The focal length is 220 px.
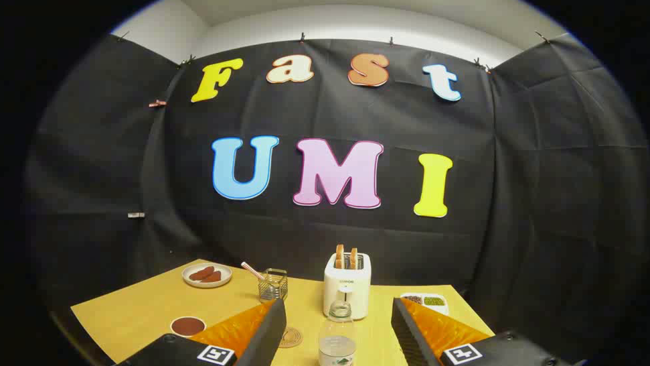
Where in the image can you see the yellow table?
(129, 318)

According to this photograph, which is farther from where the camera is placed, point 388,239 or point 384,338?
point 388,239

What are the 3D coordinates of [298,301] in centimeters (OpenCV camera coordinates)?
(-8.6, 40.6, 56.7)

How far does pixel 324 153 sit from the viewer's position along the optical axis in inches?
34.91

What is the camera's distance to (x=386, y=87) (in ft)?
2.99

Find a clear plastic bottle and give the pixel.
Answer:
(336, 345)

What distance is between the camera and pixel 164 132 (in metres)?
1.01

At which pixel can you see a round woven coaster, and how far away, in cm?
(290,336), 37.7 cm

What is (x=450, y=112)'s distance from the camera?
86.4 cm

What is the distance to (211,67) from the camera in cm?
104.7

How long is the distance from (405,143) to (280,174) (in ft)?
1.77

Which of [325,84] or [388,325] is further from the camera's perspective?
[325,84]

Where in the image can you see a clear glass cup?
[273, 285]

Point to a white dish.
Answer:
(425, 301)

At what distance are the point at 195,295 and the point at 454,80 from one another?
1.54 metres

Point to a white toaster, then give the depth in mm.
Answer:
[348,285], 470 mm

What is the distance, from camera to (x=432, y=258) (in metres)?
0.79

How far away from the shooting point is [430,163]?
0.84 metres

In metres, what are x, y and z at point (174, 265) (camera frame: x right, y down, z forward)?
(-0.853, 0.474, 0.925)

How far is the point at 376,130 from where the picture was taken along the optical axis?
883mm

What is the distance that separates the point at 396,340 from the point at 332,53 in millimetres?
1346

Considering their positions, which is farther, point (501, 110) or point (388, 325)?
point (501, 110)

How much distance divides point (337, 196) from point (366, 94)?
1.786 feet
